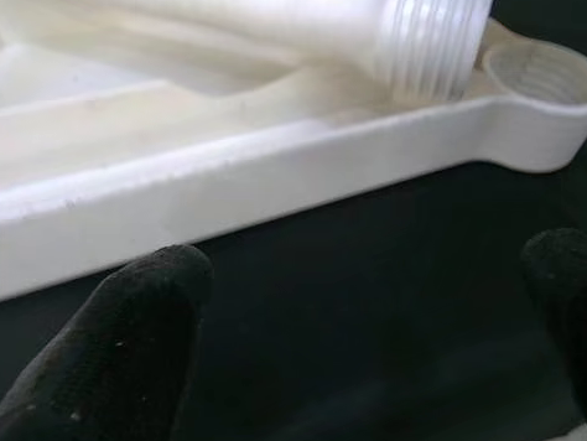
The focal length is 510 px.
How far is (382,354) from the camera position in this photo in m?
0.178

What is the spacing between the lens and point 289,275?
191mm

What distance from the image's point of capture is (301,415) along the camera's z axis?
16.6cm

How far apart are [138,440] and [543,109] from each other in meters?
0.182

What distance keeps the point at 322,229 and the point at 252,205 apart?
1.23 inches

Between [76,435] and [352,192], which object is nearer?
[76,435]

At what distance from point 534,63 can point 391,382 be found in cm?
15.4

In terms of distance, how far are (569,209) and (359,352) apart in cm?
11.4

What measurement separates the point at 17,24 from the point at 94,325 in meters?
0.258

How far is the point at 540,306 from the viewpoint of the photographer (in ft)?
0.292

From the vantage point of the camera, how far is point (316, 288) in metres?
0.189

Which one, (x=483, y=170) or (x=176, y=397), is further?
(x=483, y=170)

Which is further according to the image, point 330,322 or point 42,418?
point 330,322

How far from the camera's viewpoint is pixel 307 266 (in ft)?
0.636

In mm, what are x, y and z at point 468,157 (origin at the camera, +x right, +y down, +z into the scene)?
(79, -28, 219)

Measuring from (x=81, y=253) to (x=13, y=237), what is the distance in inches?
0.85

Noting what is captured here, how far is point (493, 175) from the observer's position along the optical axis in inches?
8.76

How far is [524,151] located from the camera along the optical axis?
21.1 cm

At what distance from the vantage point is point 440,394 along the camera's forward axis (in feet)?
0.564

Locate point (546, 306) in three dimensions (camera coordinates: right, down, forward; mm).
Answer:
(45, 15, 87)

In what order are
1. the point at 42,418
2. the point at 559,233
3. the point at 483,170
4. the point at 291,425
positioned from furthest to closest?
1. the point at 483,170
2. the point at 291,425
3. the point at 559,233
4. the point at 42,418

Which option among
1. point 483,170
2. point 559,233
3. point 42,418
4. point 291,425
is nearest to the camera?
point 42,418

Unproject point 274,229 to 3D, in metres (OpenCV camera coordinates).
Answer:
(-0.007, 0.004, 0.203)
